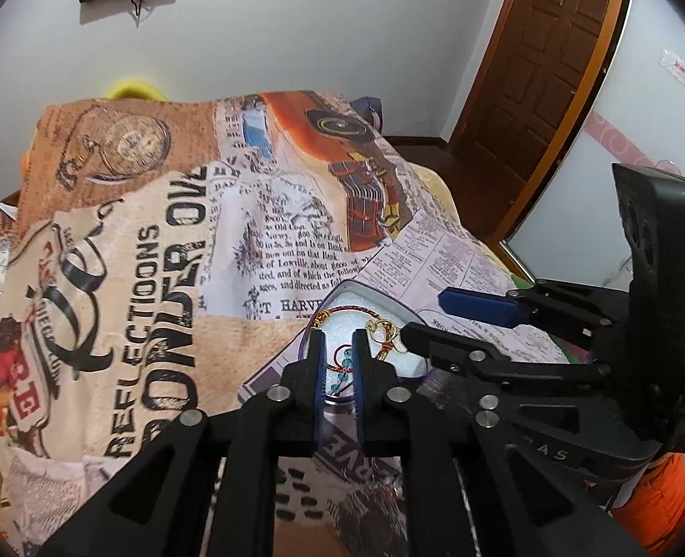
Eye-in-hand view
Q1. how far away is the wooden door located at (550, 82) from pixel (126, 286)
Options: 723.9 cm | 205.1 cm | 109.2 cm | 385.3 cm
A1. 205.1 cm

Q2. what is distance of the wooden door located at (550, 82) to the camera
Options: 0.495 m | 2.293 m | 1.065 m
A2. 1.065 m

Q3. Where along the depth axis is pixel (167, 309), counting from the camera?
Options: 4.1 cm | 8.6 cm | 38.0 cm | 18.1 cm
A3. 18.1 cm

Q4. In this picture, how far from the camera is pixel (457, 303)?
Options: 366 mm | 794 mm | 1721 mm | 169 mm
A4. 169 mm

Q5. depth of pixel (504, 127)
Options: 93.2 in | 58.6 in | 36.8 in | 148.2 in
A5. 58.6 in

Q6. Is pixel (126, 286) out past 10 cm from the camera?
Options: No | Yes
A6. Yes

